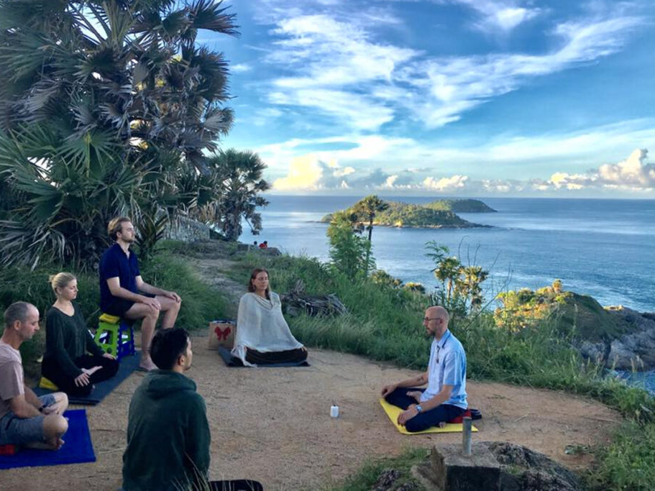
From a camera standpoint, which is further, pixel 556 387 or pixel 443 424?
pixel 556 387

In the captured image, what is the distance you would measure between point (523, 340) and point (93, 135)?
26.3ft

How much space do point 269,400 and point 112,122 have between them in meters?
6.55

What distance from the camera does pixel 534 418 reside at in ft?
19.0

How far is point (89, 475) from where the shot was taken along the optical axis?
412cm

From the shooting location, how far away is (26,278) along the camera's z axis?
322 inches

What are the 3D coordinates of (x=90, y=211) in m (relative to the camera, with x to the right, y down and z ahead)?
(-3.92, -0.56, 9.07)

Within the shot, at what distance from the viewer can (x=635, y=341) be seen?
2903 cm

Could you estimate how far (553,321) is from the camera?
940cm

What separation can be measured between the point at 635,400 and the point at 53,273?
8.19 m

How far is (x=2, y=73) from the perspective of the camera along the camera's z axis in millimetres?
10444

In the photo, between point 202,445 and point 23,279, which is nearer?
point 202,445

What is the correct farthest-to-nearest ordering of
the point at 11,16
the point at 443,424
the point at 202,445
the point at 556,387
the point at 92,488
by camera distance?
the point at 11,16 > the point at 556,387 > the point at 443,424 > the point at 92,488 > the point at 202,445

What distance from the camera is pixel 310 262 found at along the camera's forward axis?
1489 cm

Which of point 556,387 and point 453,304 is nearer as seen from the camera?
point 556,387

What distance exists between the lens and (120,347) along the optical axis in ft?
22.6

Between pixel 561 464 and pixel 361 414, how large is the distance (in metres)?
2.10

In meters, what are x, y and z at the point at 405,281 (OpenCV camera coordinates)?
(5.84, 2.70, 40.93)

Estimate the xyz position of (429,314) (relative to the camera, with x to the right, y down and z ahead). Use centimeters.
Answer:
(95, 64, 505)

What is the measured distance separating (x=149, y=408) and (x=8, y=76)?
973 cm

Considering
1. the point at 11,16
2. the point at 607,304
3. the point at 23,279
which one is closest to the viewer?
the point at 23,279

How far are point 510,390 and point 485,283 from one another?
32.8 m

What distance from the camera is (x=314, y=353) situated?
27.0 feet
